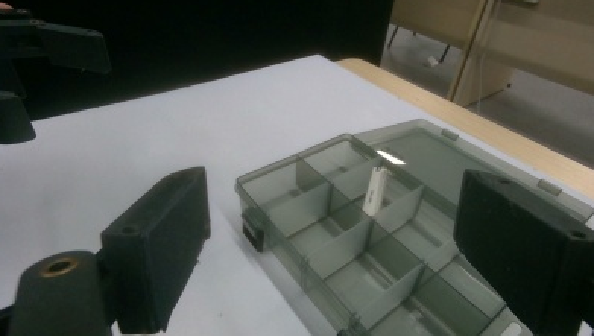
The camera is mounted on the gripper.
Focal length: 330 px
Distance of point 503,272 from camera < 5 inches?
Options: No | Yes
Yes
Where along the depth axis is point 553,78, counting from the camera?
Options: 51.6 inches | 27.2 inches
51.6 inches
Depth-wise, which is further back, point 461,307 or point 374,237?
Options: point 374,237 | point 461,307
point 374,237
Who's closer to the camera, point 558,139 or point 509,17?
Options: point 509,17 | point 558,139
point 509,17
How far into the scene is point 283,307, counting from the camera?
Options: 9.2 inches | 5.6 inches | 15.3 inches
9.2 inches
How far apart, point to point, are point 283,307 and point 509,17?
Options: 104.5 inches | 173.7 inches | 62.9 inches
62.9 inches
